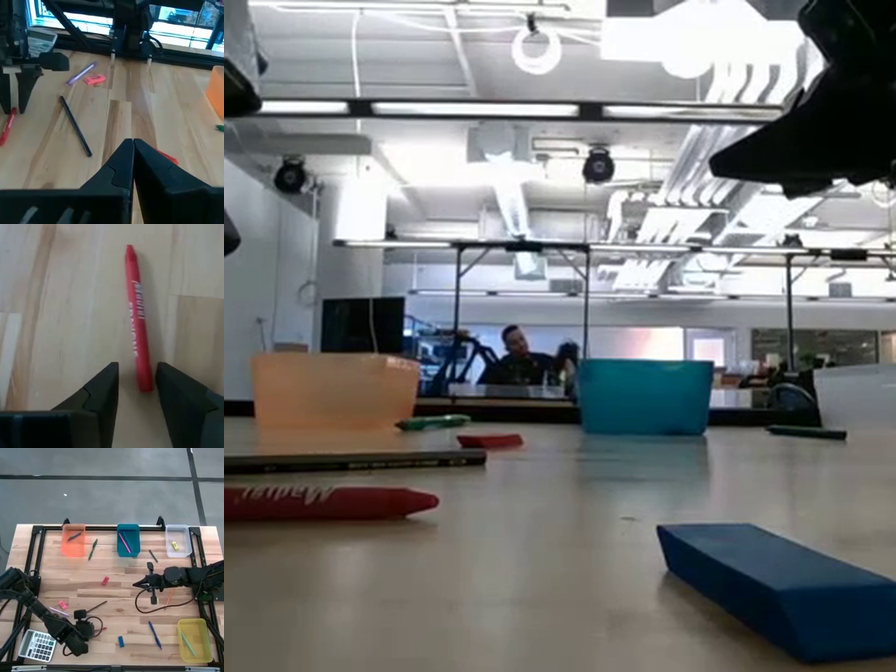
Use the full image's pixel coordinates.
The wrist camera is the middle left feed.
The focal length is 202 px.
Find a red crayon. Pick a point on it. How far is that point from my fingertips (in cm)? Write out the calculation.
Where the fingertips would meet: at (141, 372), depth: about 11.0 cm
Red crayon: at (136, 317), depth: about 11.1 cm
Ahead = object depth - fingertip depth = 11.1 - 11.0 = 0.1 cm
Right of the fingertips: about -0.3 cm
Down from the fingertips: about -3.0 cm
Distance = sqrt(ahead^2 + right^2 + down^2) = sqrt(0.1^2 + (-0.3)^2 + (-3.0)^2) = 3.0 cm
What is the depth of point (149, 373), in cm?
10.7
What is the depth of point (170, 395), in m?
0.084
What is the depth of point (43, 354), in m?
0.119
